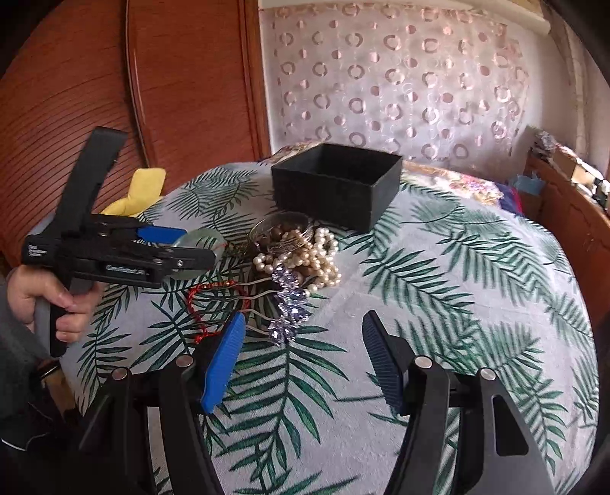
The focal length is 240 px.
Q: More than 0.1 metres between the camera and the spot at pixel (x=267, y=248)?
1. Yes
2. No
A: 1
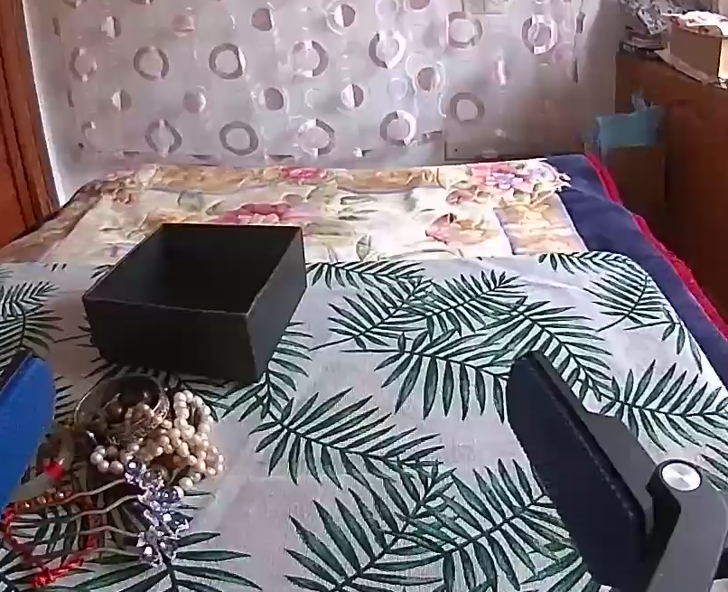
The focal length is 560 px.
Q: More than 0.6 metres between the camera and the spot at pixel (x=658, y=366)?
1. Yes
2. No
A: 2
